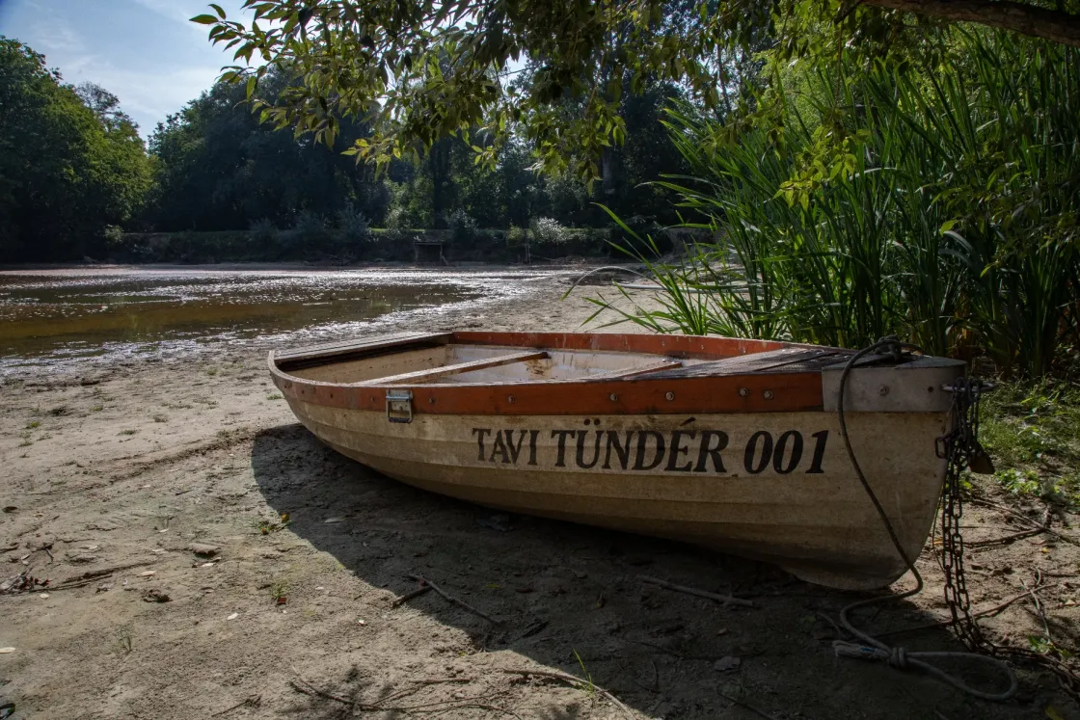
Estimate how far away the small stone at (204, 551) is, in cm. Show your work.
Edges: (189, 547), (219, 551)
Actual span ≈ 13.8 cm
Apparent span = √((219 − 189)² + (551 − 547)²) = 30 px
Focal length ≈ 750 px
Distance = focal length × actual span / apparent span = 750 × 13.8 / 30 = 345.0 cm
